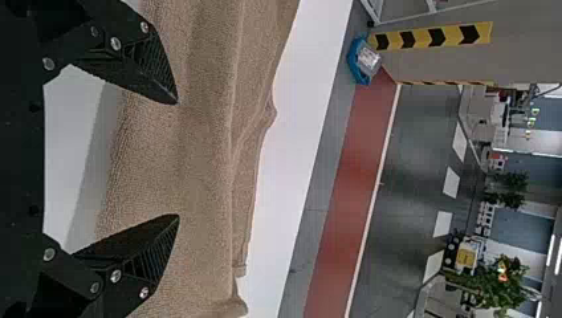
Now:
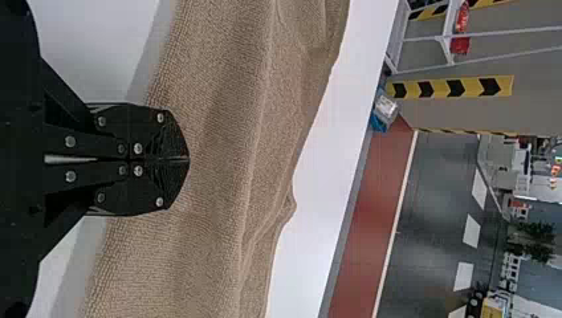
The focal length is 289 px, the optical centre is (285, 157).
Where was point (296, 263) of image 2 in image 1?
[276, 170]
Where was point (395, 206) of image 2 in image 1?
[379, 158]
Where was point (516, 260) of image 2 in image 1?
[491, 208]
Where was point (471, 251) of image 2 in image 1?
[450, 200]
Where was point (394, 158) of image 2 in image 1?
[377, 111]
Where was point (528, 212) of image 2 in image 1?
[504, 163]
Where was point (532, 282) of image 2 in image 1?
[504, 227]
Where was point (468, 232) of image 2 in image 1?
[448, 183]
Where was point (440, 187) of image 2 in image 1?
[422, 140]
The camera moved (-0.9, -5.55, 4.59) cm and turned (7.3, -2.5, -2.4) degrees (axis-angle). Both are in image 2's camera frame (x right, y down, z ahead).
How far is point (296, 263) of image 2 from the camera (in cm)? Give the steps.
Match in image 1: (276, 170)
Lens distortion: small
With the camera's turn undone = (276, 170) rotated by (-7.3, 2.5, 2.4) degrees = (287, 207)
Disparity in y = 207 - 263 = -56 px
Pixels from centre = 207 - 157 = 50 px
Depth = (focal length * move down - pixels from centre * move ahead) / disparity = (289 * (-5.55) - 50 * 4.59) / (-56) = (-1603.95 - 229.5) / (-56) = -1833.45 / (-56) = 32.7 cm
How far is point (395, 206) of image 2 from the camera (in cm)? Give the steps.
Match in image 1: (379, 158)
Lens distortion: small
With the camera's turn undone = (379, 158) rotated by (-7.3, 2.5, 2.4) degrees = (393, 200)
Disparity in y = 200 - 206 = -6 px, too small to triangulate
Depth ~ 272.5 cm
